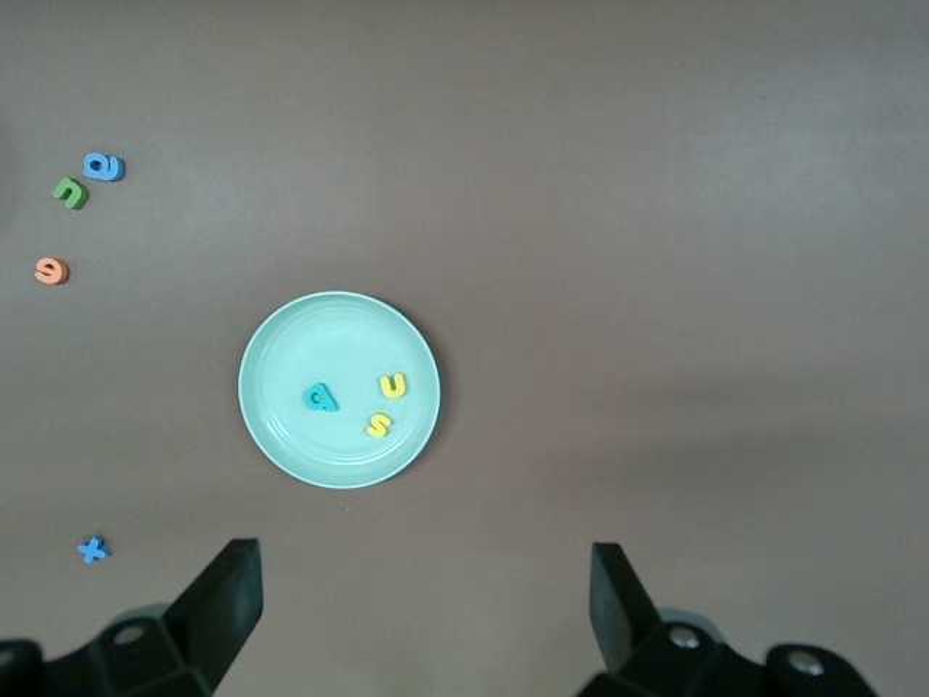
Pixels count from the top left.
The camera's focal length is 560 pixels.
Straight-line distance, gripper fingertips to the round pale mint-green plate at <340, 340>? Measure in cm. About 42.2 cm from the round pale mint-green plate at <340, 340>.
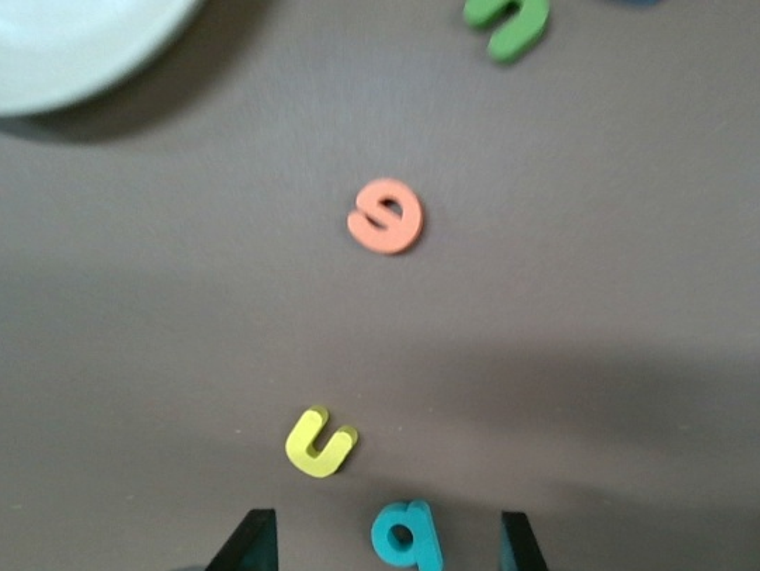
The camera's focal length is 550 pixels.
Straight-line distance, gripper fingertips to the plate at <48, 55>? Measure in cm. About 21.7 cm from the plate at <48, 55>.
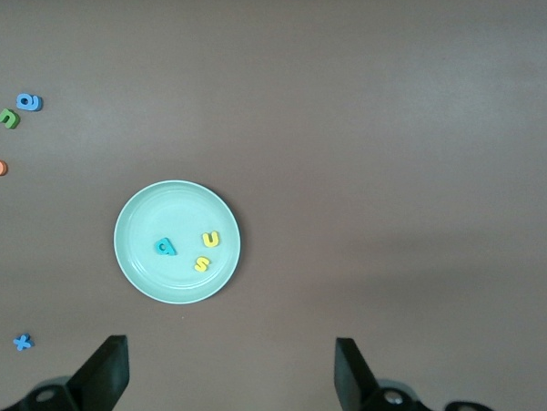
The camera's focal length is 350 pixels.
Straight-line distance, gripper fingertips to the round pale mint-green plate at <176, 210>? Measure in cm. About 42.2 cm from the round pale mint-green plate at <176, 210>.
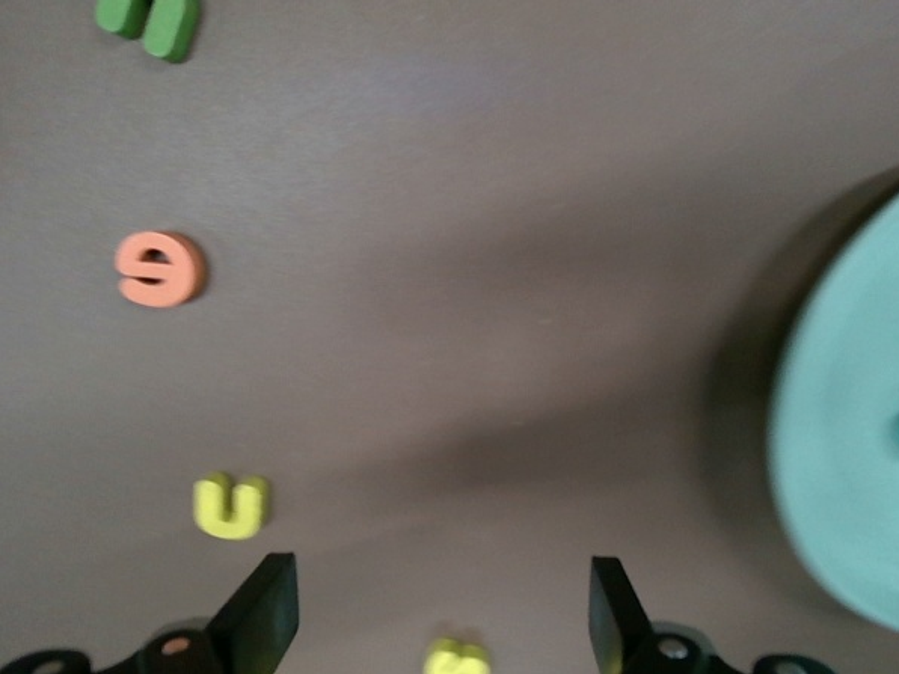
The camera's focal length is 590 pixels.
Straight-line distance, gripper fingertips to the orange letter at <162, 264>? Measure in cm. About 14.0 cm from the orange letter at <162, 264>.
